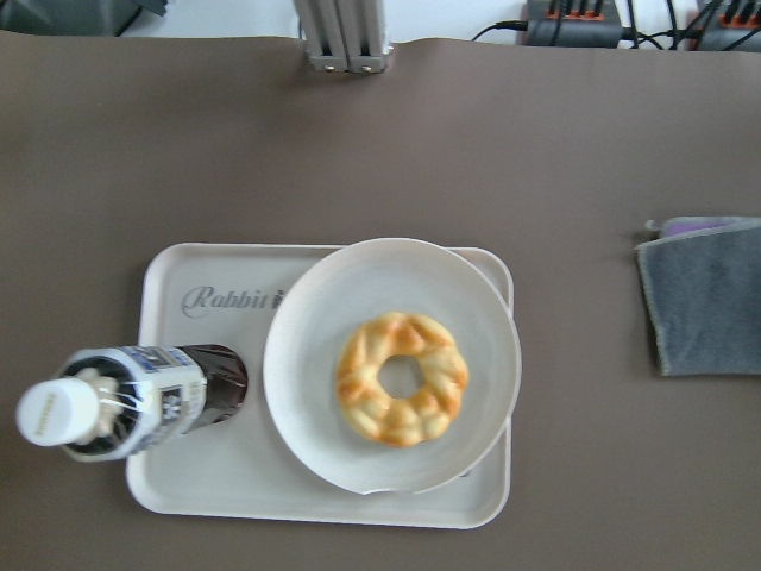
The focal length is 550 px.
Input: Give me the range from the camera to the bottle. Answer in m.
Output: 0.303 meters
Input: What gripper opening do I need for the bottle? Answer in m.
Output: 0.062 meters
